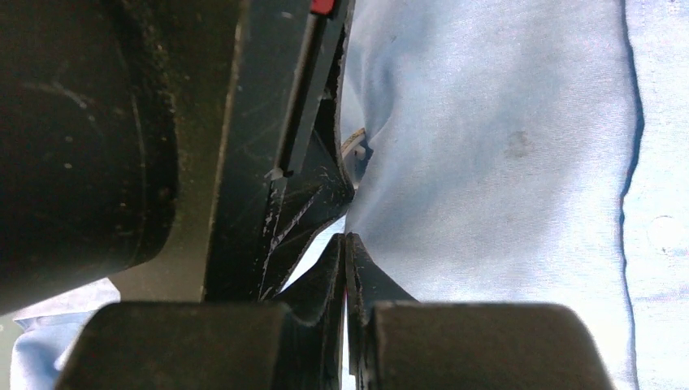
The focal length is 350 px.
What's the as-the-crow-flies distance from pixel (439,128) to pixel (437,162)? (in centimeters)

1.6 cm

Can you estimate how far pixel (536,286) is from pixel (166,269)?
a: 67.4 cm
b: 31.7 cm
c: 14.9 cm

c: 14.9 cm

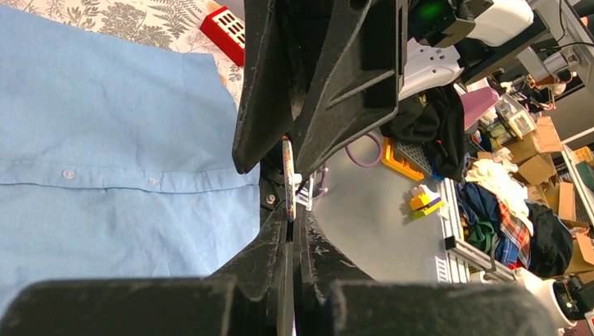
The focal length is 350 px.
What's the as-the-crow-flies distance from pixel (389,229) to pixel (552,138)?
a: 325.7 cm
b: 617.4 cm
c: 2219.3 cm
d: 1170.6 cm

a: 325.7 cm

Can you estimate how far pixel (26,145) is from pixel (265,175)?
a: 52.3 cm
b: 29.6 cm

b: 29.6 cm

